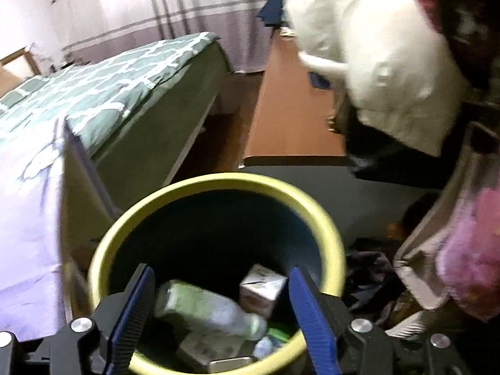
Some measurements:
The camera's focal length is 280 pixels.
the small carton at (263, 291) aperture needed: 2 in
